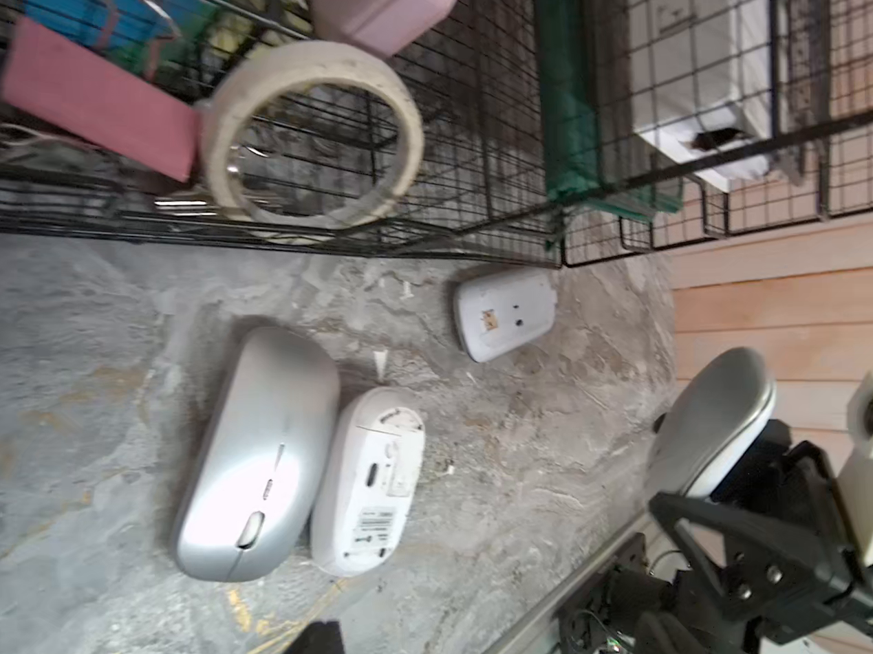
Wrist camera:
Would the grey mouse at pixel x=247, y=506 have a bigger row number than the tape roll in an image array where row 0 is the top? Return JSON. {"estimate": "yes"}
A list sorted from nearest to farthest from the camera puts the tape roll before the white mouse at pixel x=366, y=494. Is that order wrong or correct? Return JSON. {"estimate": "correct"}
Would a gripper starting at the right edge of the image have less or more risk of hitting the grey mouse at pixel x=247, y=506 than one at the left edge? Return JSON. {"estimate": "less"}
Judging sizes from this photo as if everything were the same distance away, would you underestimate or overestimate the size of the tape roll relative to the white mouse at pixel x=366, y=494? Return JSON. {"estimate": "overestimate"}
